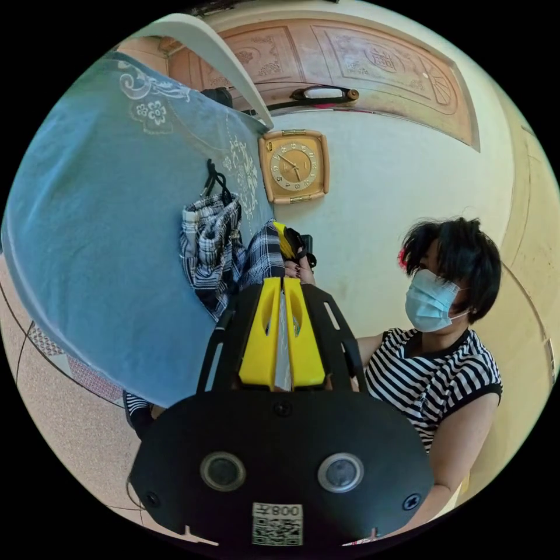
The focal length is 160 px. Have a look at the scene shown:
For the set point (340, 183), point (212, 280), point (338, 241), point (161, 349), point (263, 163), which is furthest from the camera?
point (338, 241)

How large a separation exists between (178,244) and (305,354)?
0.187 metres

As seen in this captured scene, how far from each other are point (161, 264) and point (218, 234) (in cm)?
8.2

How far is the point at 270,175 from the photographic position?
657mm

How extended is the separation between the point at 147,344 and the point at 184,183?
0.654 ft

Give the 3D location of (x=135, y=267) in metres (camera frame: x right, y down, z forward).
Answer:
(-0.130, -0.016, 0.111)

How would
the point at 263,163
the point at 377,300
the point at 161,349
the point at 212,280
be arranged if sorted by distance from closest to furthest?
the point at 161,349 → the point at 212,280 → the point at 263,163 → the point at 377,300

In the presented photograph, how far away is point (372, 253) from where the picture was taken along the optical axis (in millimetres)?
1031

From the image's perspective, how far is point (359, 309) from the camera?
1.385 metres

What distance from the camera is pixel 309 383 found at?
0.202 ft

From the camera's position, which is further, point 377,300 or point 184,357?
point 377,300

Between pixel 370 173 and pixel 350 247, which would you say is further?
pixel 350 247

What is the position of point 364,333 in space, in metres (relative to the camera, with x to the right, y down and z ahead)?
(0.910, 0.520, 1.623)

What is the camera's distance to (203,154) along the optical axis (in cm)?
20.6

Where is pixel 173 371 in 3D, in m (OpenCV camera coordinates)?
(-0.118, 0.095, 0.143)

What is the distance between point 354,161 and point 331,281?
0.815 m

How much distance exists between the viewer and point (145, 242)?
0.123 m

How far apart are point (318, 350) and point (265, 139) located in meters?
0.805

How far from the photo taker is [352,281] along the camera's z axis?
118.9 cm

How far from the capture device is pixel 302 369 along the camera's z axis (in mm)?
66

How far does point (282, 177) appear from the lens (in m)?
0.681

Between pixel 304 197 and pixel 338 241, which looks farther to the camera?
pixel 338 241

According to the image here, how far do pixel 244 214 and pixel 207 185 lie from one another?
0.191 meters
